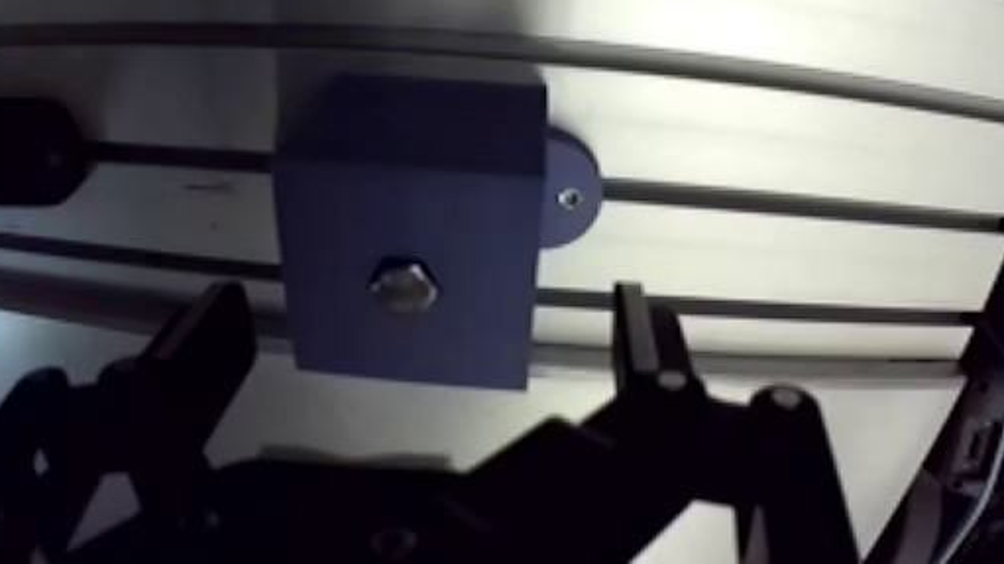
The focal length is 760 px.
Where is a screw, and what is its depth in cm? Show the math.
Location: (401, 285)
Edges: (370, 286), (435, 286)
Span in the image = 435 - 370 = 65 px
Actual span ~ 1.9 cm
Depth = focal length * actual span / span in the image = 760 * 1.9 / 65 = 22.2 cm
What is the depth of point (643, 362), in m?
0.130
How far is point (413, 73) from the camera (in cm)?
25.2
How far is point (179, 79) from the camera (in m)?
0.250
